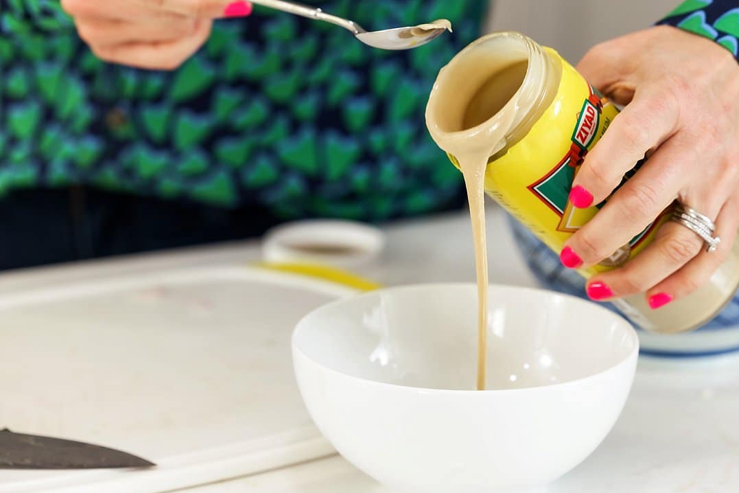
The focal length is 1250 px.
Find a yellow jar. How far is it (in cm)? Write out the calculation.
Pixel: (557, 158)
Endpoints: (464, 49), (700, 323)
Apparent size = √((700 − 464)² + (323 − 49)²) = 362 px
True size ≈ 15.1 cm
Distance from the camera = focal length × true size ÷ apparent size = 1250 × 15.1 ÷ 362 = 52.1 cm
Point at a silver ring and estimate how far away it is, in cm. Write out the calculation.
Pixel: (696, 224)
Endpoints: (674, 204), (718, 244)
Apparent size = √((718 − 674)² + (244 − 204)²) = 59 px
True size ≈ 2.5 cm
Distance from the camera = focal length × true size ÷ apparent size = 1250 × 2.5 ÷ 59 = 53.0 cm
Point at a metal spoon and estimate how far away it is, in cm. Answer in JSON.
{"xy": [355, 29], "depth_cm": 57.2}
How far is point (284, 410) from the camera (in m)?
0.587
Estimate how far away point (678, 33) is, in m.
0.565
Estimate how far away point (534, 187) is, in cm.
51.0
